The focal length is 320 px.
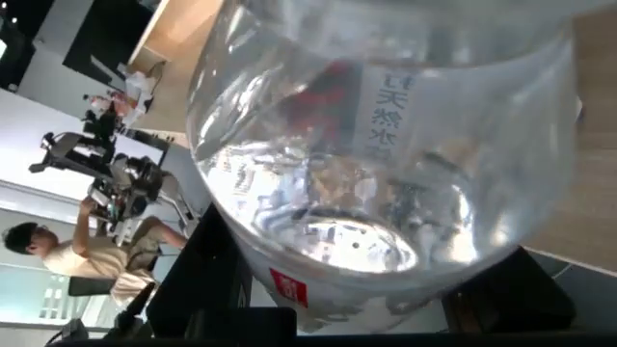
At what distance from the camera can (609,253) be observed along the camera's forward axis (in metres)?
0.332

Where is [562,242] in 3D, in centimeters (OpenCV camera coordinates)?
(30.2, 8.5, 36.6)

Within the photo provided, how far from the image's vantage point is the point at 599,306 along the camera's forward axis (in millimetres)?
800

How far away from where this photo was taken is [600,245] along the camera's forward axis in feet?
1.114

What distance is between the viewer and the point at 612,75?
38.9 centimetres

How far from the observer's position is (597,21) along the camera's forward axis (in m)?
0.425

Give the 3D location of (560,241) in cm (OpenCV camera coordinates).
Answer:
(30.0, 8.4, 36.7)

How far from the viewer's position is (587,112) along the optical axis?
39.3 cm

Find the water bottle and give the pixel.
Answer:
[375,173]

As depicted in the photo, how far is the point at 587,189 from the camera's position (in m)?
0.365

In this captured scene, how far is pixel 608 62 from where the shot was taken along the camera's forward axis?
0.398 meters
